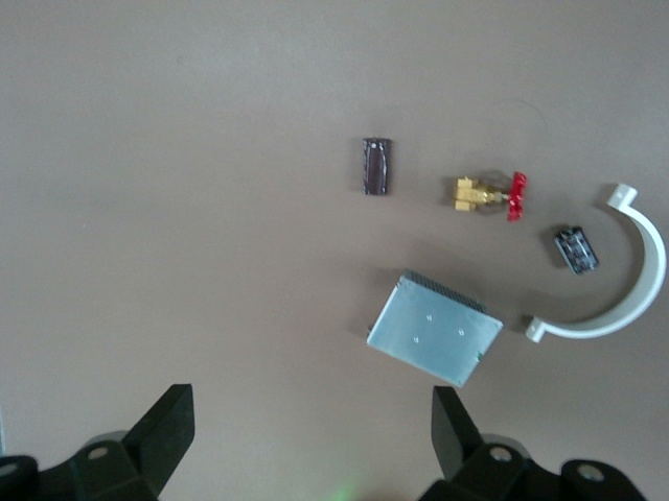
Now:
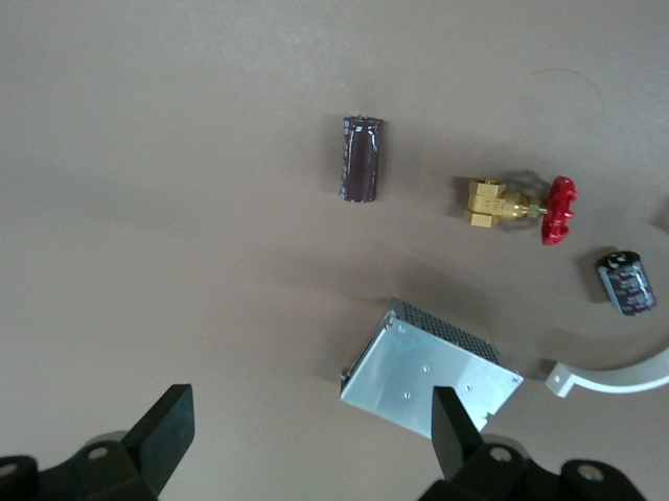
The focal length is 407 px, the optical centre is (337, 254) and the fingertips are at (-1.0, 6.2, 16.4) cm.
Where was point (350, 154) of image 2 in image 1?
[368, 163]
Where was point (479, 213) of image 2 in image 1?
[460, 200]
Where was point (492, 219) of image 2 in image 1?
[470, 205]
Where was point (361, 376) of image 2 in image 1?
[381, 325]
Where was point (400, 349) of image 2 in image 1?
[409, 302]
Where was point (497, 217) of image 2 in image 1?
[474, 203]
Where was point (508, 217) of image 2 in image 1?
[481, 203]
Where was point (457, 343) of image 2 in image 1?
[451, 298]
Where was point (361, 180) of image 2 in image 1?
[376, 180]
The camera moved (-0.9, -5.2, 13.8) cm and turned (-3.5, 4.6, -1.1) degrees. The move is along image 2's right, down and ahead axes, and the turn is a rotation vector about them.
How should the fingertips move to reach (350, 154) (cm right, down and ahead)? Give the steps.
Same point in image 1: (368, 163)
Lens distortion: small
With the camera's turn undone = (368, 163) rotated by (3.5, -4.6, 1.1) degrees = (337, 137)
Parallax in y = 137 - 154 = -17 px
Pixels from centre = 137 - 254 = -117 px
Depth = (focal length × move down - pixels from centre × move ahead) / parallax = (407 × (-5.2) - (-117) × 13.8) / (-17) = (-2116.4 - (-1614.6)) / (-17) = -501.8 / (-17) = 29.5 cm
Right of the camera = (x - centre x) × depth / focal length = (350 - 337) × 29.5 / 407 = 0.9 cm
Down from the camera = (y - centre y) × depth / focal length = (154 - 254) × 29.5 / 407 = -7.2 cm
From the fingertips = (right, down, depth) - fingertips = (0.9, -7.2, 29.5) - (-1.0, 6.2, 16.4) = (1.9, -13.4, 13.1) cm
Is that point where the fingertips would close? no
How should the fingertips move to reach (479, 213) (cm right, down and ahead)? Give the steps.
Same point in image 1: (460, 200)
Lens distortion: small
With the camera's turn undone = (460, 200) rotated by (3.5, -4.6, 1.1) degrees = (427, 178)
Parallax in x = 427 - 479 = -52 px
Pixels from centre = 427 - 337 = 90 px
Depth = (focal length × move right - pixels from centre × move ahead) / parallax = (407 × (-0.9) - 90 × 13.8) / (-52) = (-366.3 - 1242) / (-52) = -1608.3 / (-52) = 30.9 cm
Right of the camera = (x - centre x) × depth / focal length = (479 - 337) × 30.9 / 407 = 10.8 cm
Down from the camera = (y - centre y) × depth / focal length = (213 - 254) × 30.9 / 407 = -3.1 cm
From the fingertips = (right, down, depth) - fingertips = (10.8, -3.1, 30.9) - (-1.0, 6.2, 16.4) = (11.8, -9.3, 14.5) cm
Is that point where the fingertips would close? no
